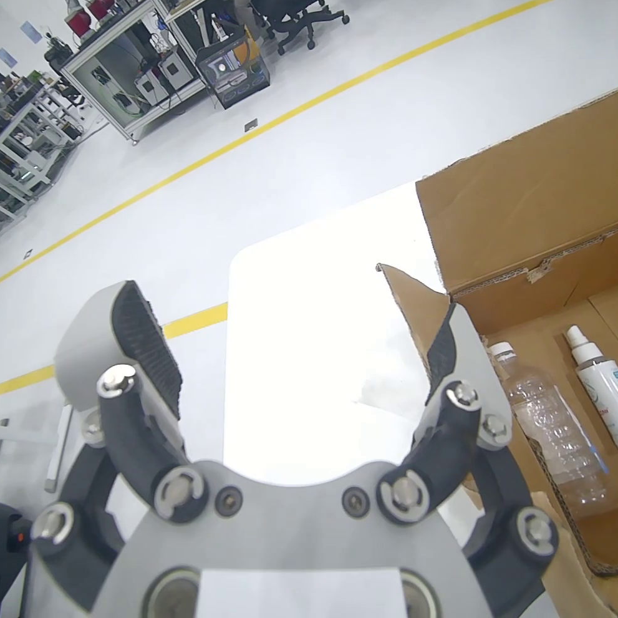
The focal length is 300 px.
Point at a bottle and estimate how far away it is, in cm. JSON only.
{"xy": [576, 468], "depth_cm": 28.3}
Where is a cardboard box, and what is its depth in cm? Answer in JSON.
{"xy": [579, 219], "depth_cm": 25.5}
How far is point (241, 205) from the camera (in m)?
1.832
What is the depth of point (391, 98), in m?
1.748
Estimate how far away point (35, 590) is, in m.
1.138
